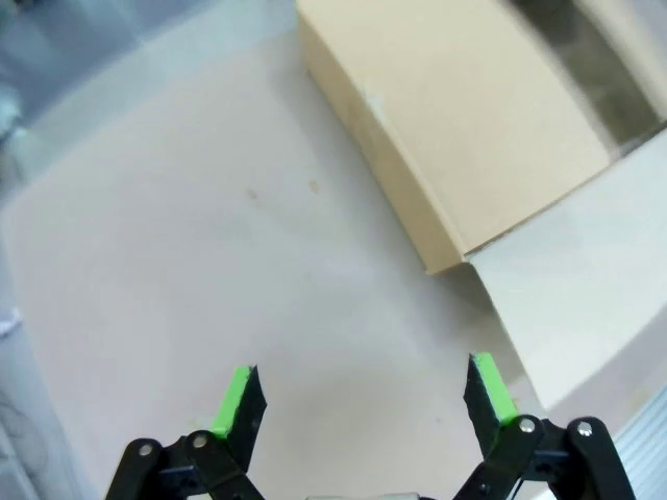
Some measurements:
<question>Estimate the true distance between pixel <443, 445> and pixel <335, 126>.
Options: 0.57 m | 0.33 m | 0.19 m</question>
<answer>0.33 m</answer>
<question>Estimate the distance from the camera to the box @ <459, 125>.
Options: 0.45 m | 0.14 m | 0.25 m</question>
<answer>0.25 m</answer>
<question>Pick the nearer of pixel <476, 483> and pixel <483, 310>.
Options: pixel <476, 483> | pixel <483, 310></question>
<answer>pixel <476, 483></answer>
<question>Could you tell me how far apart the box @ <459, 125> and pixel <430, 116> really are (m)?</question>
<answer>0.02 m</answer>
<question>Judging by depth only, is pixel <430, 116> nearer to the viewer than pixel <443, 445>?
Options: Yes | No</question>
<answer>Yes</answer>
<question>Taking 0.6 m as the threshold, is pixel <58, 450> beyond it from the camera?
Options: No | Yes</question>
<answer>No</answer>
